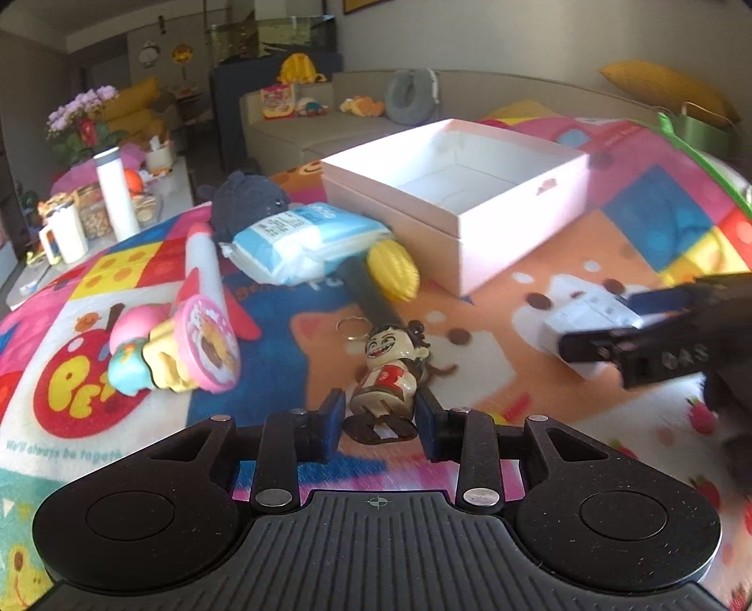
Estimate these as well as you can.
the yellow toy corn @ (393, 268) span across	30 mm
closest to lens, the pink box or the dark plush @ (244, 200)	the dark plush
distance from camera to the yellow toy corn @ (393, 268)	243 mm
